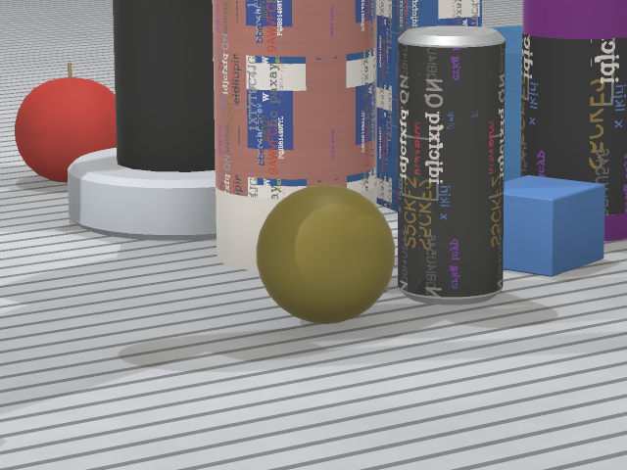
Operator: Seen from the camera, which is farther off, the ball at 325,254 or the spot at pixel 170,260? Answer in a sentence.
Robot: The spot at pixel 170,260 is the more distant one.
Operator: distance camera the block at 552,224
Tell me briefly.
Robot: 45.2 inches from the camera.
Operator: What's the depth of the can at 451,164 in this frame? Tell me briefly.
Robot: Depth: 42.4 inches.
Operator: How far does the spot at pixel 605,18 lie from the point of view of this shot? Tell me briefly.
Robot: Roughly 47.8 inches.
